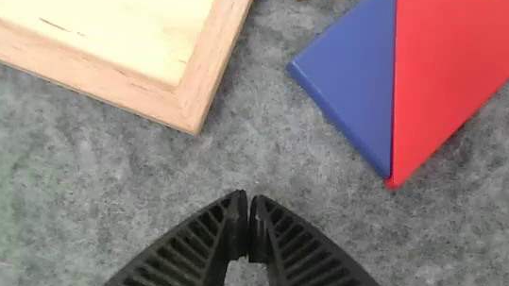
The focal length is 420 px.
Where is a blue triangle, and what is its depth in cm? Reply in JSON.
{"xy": [346, 69], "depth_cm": 13.5}
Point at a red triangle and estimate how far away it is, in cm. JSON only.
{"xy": [465, 39], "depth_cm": 14.2}
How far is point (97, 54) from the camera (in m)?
0.135
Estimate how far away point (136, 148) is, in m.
0.135
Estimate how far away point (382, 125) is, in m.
0.135
